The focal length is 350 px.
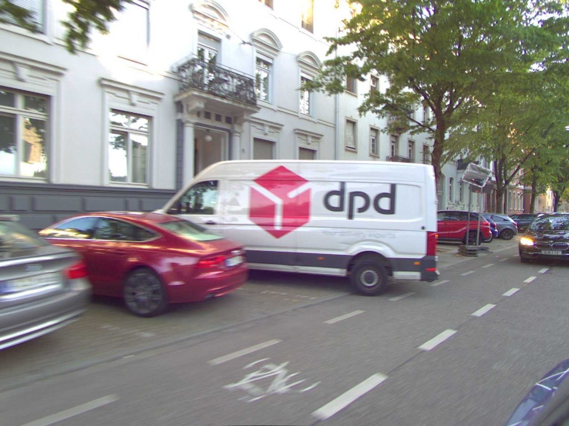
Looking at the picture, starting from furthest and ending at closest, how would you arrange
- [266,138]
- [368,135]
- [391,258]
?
[368,135] > [266,138] > [391,258]

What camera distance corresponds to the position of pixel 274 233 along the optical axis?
7.19 m

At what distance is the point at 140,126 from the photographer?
1121cm

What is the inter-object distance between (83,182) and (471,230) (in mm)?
15791

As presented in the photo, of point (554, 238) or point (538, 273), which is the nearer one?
point (538, 273)

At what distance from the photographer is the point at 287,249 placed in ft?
23.5

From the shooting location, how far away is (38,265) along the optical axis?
10.7 feet

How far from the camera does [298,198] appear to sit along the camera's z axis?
283 inches

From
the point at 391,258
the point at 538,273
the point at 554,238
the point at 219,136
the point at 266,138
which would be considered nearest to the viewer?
the point at 391,258

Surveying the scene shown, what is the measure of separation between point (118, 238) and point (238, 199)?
2.54 metres

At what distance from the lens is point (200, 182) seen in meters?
7.89

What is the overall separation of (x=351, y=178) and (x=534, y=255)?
802 centimetres

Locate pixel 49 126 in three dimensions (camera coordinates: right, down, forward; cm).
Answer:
(-622, -220, 899)

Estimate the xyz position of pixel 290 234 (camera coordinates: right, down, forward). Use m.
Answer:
(0.11, 0.42, 7.13)

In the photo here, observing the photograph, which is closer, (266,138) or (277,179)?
(277,179)

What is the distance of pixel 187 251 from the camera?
489 cm

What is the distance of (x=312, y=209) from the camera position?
7.13 m

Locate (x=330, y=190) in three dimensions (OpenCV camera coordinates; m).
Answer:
(0.92, -0.43, 7.07)

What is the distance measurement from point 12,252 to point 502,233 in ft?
77.2

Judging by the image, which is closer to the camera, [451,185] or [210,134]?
[210,134]

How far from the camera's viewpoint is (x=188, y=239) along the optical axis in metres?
5.08

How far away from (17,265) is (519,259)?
45.3 feet

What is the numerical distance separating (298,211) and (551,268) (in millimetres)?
8055
